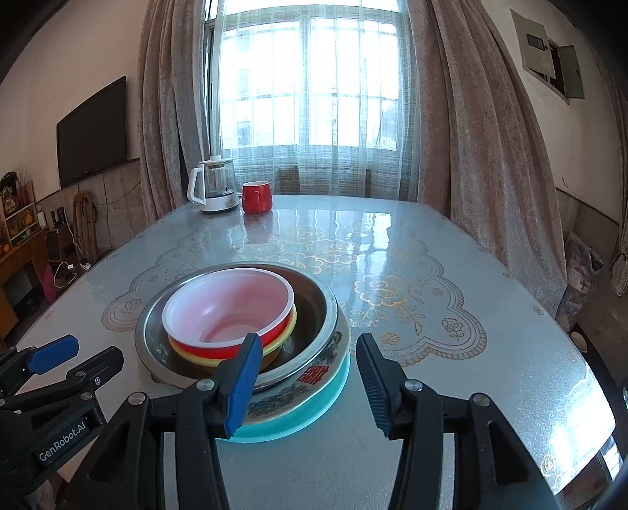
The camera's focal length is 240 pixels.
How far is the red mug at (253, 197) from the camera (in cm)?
70.4
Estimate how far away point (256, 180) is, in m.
1.12
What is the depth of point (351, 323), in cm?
29.4
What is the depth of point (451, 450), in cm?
13.8
